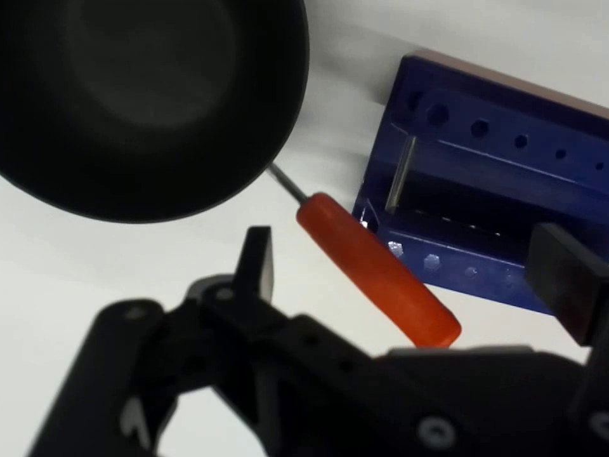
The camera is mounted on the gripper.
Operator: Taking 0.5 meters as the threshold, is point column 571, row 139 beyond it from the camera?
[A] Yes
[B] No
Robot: B
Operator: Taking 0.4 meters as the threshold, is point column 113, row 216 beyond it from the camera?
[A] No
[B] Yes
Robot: A
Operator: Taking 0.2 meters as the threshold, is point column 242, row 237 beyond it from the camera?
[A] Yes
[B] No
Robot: A
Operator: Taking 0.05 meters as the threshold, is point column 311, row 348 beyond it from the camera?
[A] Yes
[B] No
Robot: A
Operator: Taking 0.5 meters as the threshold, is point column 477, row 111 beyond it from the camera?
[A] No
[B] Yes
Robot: A
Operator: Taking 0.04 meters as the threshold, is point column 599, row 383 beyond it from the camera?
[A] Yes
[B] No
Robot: A
